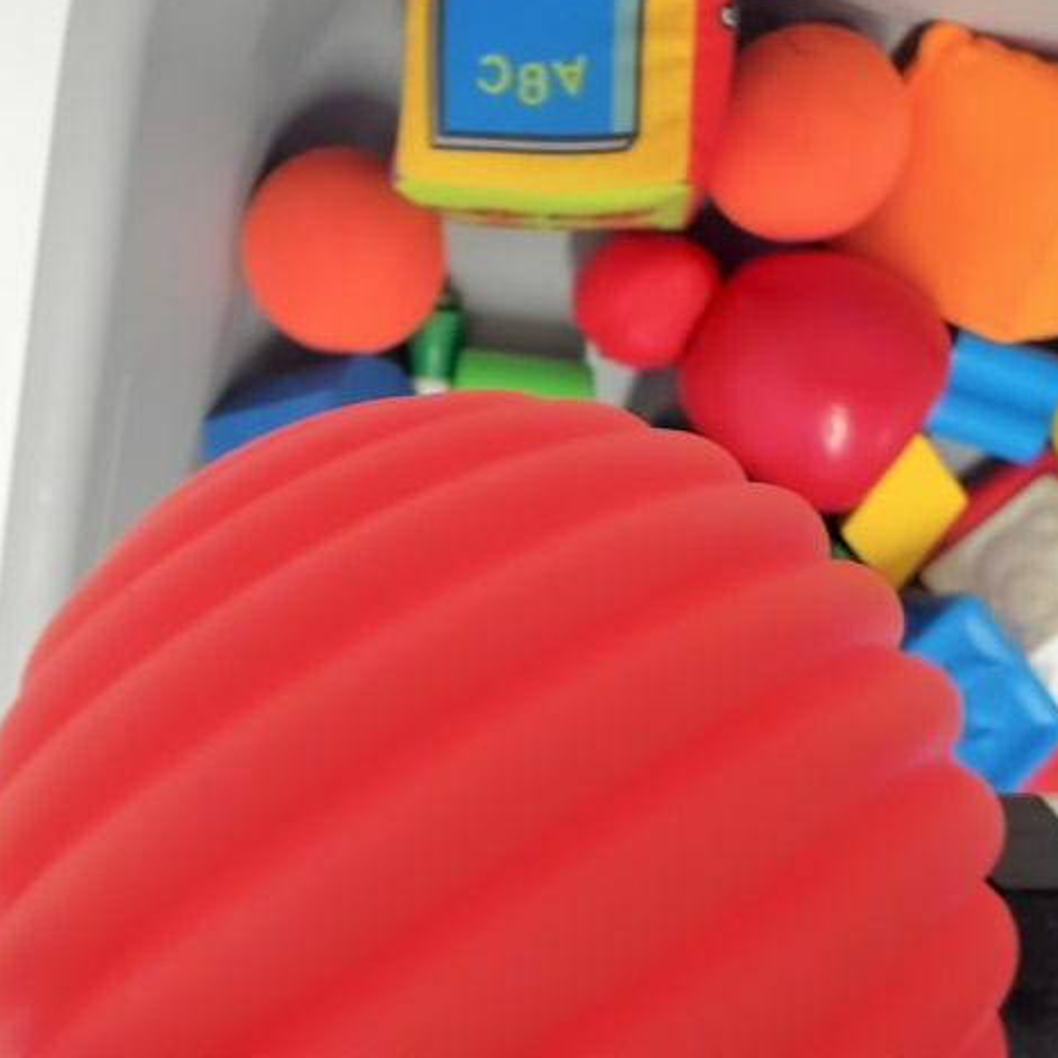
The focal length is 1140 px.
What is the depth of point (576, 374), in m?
0.379
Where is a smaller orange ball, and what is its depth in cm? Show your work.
Pixel: (345, 263)
Opposite edges: (263, 183), (418, 325)
Size in the image = √((418 - 263)² + (325 - 183)²) = 210 px
Actual size ≈ 6.0 cm
Distance from the camera = focal length × actual size / size in the image = 1140 × 6.0 / 210 = 32.6 cm
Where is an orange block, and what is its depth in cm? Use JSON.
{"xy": [1004, 209], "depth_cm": 33.6}
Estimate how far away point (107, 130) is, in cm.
26.2
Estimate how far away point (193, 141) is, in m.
0.299
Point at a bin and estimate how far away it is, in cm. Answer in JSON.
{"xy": [202, 73], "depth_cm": 29.2}
